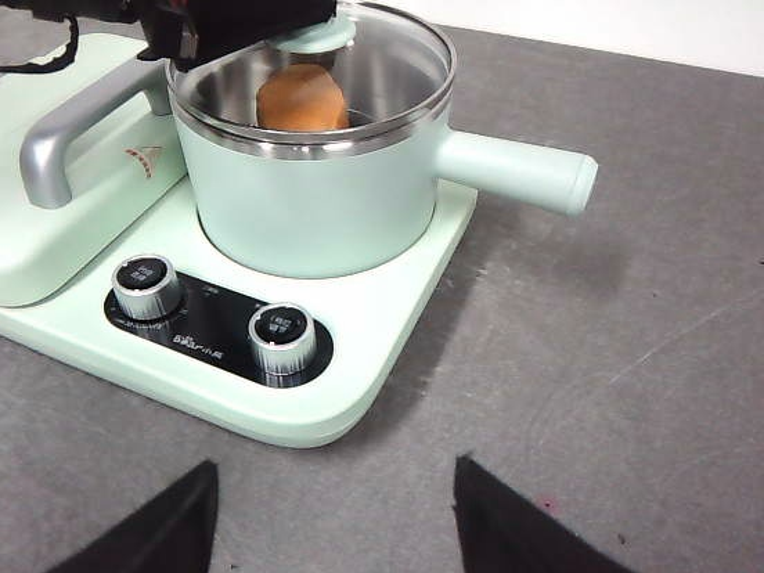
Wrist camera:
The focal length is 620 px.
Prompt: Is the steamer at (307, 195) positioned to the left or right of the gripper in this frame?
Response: The answer is left.

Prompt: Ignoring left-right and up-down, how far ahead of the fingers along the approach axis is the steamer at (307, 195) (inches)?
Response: 8.4 inches forward.

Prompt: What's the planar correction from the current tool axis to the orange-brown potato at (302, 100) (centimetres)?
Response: You'd move 1.6 centimetres to the left and 6.6 centimetres up.

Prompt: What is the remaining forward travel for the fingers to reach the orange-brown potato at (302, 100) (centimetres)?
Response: 25.3 centimetres more.

